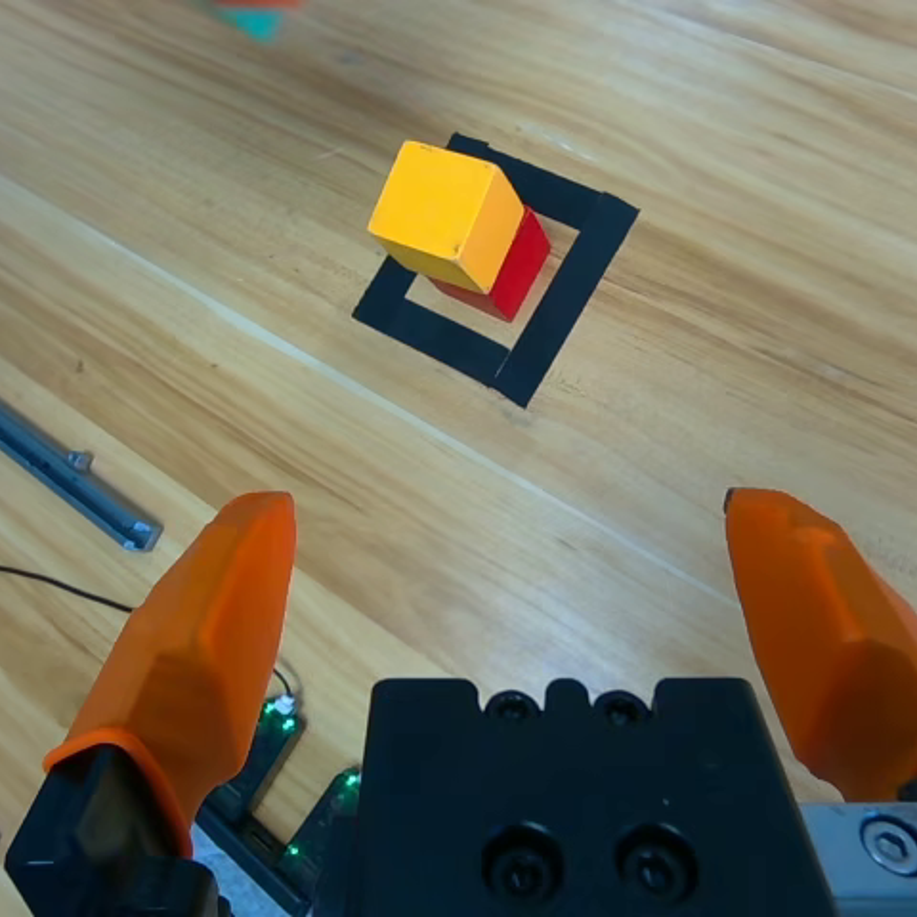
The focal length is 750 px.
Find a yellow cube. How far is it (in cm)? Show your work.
Position in the image: (449, 211)
Edges: (385, 188), (510, 242)
Apparent span = √((510 - 385)² + (242 - 188)²) = 136 px
Actual span ≈ 5.2 cm
Distance from the camera = focal length · actual span / apparent span = 750 · 5.2 / 136 = 28.7 cm
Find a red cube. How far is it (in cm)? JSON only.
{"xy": [530, 249], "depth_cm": 32.2}
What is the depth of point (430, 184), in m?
0.274
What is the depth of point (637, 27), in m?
0.344
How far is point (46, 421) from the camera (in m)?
0.419
